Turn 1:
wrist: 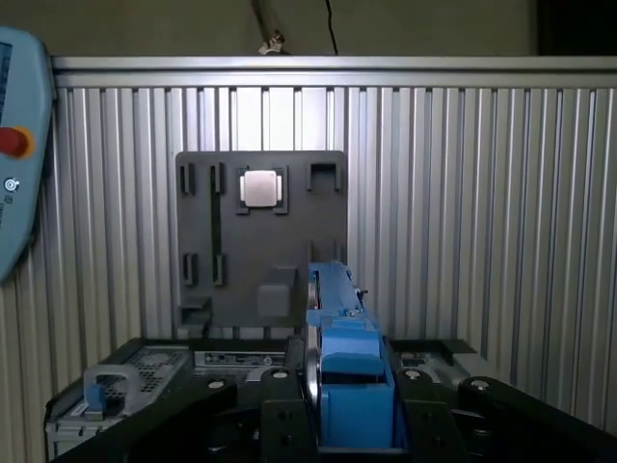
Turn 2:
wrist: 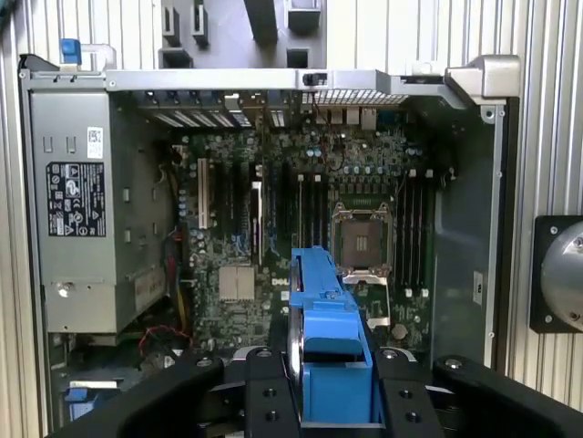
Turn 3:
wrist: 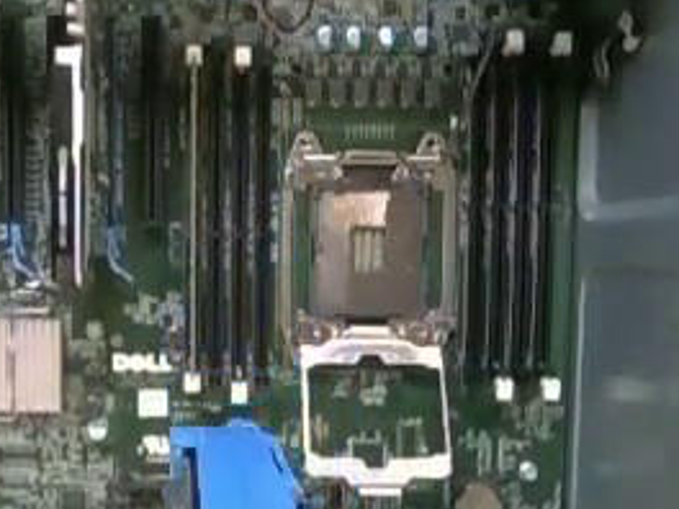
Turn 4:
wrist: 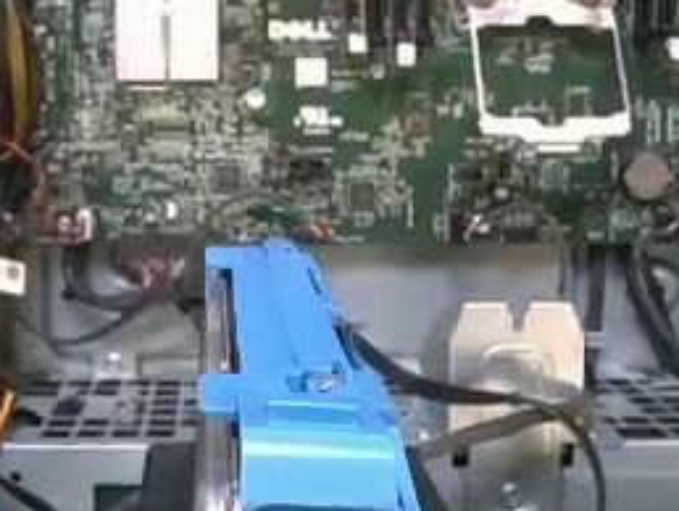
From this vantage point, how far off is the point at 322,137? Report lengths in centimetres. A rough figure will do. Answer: Around 45 centimeters.
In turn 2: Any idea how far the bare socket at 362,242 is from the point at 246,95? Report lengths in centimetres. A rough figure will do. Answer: Roughly 23 centimeters.
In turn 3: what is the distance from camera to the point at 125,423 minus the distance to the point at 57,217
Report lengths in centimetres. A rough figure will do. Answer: 7 centimeters more distance.
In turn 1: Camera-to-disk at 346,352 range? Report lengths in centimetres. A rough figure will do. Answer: I'd estimate 12 centimeters.
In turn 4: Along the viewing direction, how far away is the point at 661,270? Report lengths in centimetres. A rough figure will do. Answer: The depth is 49 centimeters.
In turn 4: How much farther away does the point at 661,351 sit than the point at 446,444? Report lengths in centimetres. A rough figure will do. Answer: The point at 661,351 sits 12 centimeters further back.
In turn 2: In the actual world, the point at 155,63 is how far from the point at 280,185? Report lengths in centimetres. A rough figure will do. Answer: 23 centimeters or so.
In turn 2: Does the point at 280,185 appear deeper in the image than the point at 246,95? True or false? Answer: True.
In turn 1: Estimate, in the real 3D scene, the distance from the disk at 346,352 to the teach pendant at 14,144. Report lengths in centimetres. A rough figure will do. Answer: They're about 47 centimeters apart.
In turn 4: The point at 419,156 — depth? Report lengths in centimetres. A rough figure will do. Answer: Estimated at 46 centimeters.
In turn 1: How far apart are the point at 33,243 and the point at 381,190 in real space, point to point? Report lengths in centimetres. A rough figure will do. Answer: Looks like 44 centimeters.
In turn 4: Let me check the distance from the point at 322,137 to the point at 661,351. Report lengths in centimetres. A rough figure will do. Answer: About 19 centimeters, straight-line.
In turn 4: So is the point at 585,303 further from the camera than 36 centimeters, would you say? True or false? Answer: True.
